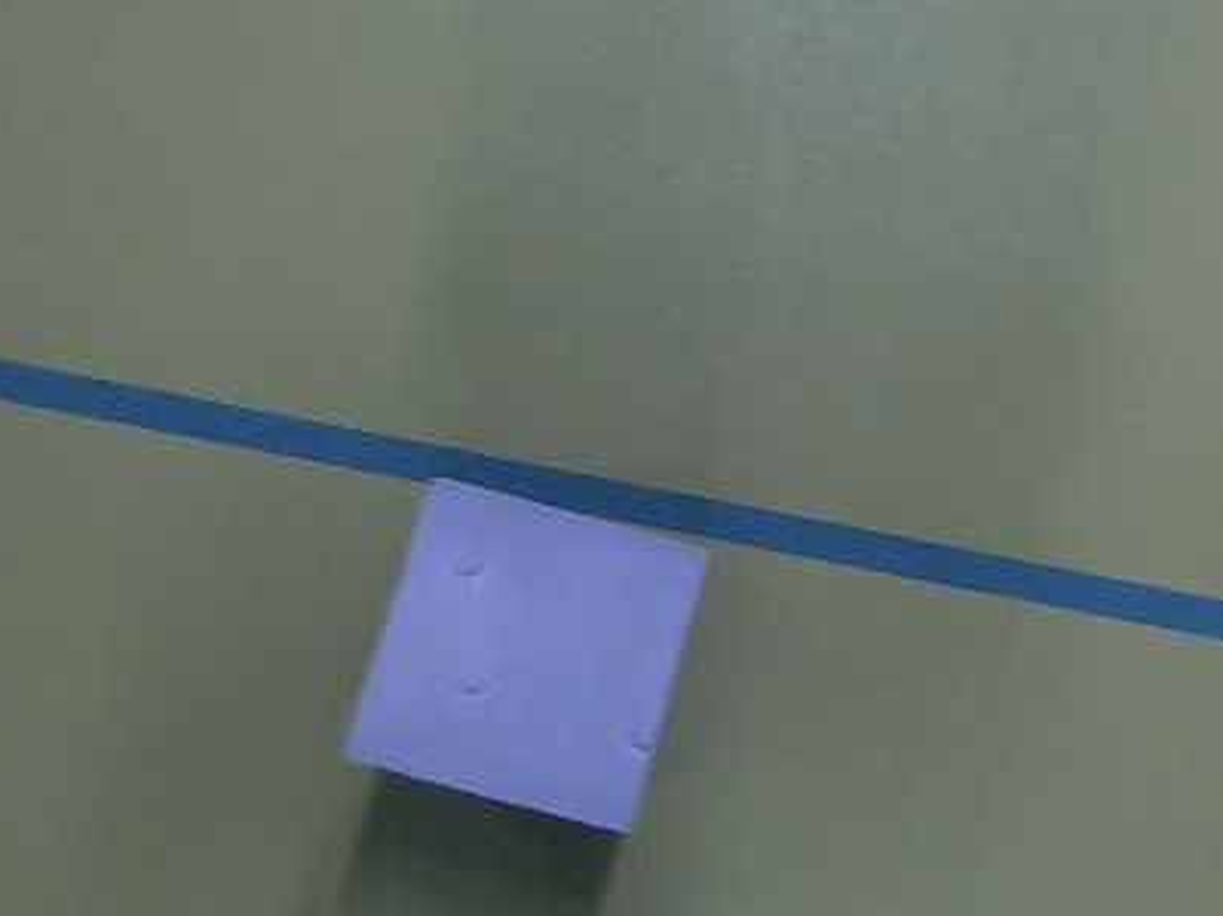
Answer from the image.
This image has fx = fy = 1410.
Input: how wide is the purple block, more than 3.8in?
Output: no
